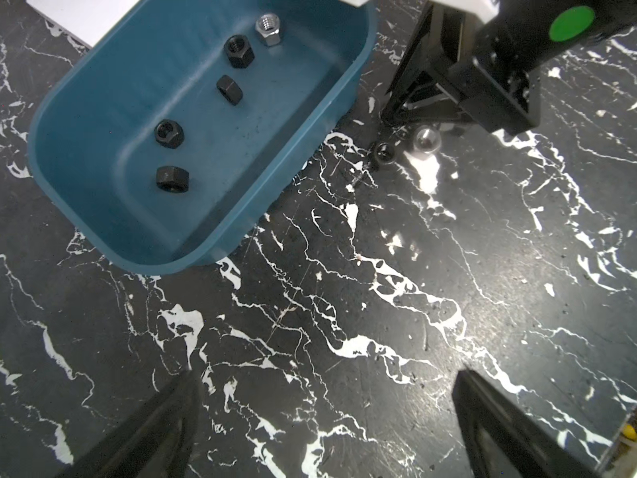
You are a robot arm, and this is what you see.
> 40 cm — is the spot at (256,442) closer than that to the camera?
Yes.
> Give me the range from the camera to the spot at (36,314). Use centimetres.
About 24.1 cm from the camera.
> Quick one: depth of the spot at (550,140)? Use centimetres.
I'd say 22.0 cm.
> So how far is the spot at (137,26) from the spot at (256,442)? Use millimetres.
I'd say 307 mm.
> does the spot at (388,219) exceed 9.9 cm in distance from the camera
Yes.
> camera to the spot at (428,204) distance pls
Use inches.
Roughly 8.7 in from the viewpoint.
